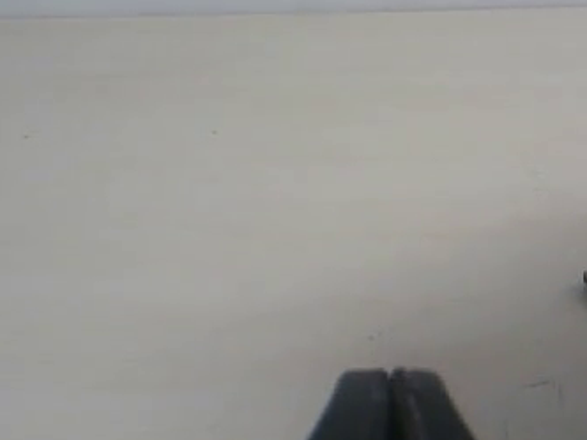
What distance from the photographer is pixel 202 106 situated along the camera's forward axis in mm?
575

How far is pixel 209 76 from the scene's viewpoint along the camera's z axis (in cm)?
61.0

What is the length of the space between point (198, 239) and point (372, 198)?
9.5 cm

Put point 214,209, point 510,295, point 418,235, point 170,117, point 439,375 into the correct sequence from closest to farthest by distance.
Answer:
point 439,375
point 510,295
point 418,235
point 214,209
point 170,117

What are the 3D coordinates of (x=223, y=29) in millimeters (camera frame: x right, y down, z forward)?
(-53, -147, 676)

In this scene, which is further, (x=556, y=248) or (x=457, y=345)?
(x=556, y=248)

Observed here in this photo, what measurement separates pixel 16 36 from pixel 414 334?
1.473 feet

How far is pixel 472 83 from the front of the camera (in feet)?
1.869

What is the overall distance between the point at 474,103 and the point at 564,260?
6.50 inches

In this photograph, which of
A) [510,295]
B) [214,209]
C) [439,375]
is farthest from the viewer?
[214,209]

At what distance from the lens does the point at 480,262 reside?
1.374 feet

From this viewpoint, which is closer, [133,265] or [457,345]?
[457,345]

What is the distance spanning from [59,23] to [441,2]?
0.982ft

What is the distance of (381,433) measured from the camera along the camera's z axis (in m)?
0.096

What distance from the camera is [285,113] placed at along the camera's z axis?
559 millimetres

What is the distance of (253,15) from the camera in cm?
69.3

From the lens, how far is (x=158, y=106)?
0.580 m

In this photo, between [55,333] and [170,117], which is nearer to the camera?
[55,333]

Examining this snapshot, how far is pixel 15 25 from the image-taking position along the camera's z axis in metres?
0.709

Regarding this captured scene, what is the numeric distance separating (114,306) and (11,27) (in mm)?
369

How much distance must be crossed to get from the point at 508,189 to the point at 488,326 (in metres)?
0.110

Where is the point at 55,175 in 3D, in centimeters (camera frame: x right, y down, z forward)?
(-13.6, -2.6, 52.2)

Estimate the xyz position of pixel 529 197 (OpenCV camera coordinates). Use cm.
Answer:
(12.7, -1.2, 46.0)
